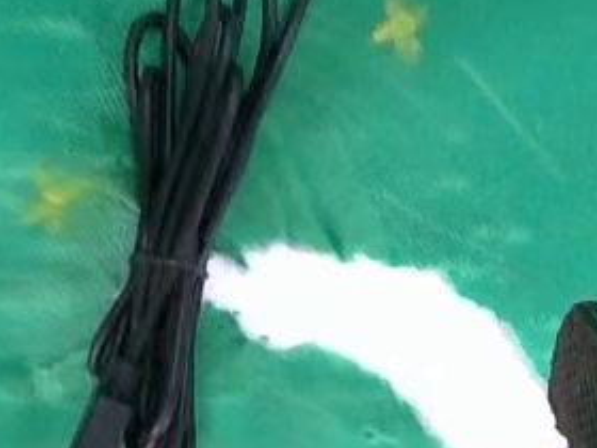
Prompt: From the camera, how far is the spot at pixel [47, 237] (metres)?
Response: 0.207 m.

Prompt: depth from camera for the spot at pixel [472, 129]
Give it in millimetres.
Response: Approximately 246 mm.

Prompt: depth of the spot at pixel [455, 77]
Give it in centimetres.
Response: The camera is 24.4 cm from the spot at pixel [455, 77].

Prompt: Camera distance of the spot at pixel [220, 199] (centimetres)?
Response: Somewhere near 21.7 cm.

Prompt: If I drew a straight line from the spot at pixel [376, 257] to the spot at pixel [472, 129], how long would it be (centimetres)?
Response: ~4.2 cm

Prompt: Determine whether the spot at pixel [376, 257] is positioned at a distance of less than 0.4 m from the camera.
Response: yes

